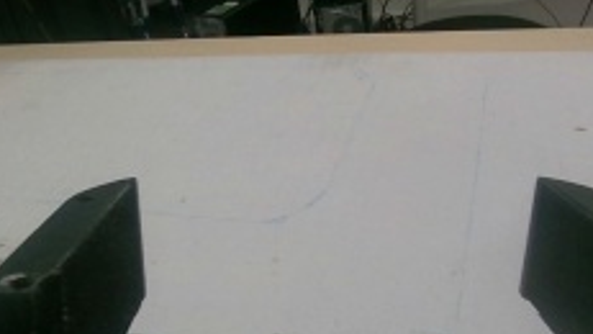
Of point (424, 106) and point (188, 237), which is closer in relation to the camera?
point (188, 237)

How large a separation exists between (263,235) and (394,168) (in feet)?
0.262

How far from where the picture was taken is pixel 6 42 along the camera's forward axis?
1.364 m

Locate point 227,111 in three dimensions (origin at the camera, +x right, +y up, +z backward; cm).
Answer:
(-4.8, 3.8, -38.2)

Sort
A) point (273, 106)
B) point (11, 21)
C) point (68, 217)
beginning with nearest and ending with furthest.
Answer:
point (68, 217), point (273, 106), point (11, 21)

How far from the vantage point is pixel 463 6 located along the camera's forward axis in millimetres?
1868

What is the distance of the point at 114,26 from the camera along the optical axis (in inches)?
85.23

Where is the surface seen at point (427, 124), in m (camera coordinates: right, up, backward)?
(0.076, 0.024, -0.326)

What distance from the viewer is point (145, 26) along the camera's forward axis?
2345mm

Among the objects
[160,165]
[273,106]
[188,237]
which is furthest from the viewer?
[273,106]

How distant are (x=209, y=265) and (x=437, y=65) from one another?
0.223 metres

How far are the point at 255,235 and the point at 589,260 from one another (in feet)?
0.639

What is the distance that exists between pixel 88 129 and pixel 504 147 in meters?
0.276

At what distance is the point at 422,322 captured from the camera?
0.689 ft

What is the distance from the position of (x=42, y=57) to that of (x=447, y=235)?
498 mm

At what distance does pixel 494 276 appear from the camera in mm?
223

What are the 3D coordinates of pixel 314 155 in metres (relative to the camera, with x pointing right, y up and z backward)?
(0.010, 0.006, -0.317)

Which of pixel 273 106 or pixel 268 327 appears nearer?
pixel 268 327

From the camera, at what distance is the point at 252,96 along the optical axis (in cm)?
39.6

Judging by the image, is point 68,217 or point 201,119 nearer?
point 68,217

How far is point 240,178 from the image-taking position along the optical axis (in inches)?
12.24

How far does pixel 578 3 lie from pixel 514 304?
1.993 meters

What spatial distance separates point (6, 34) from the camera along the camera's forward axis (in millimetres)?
1357
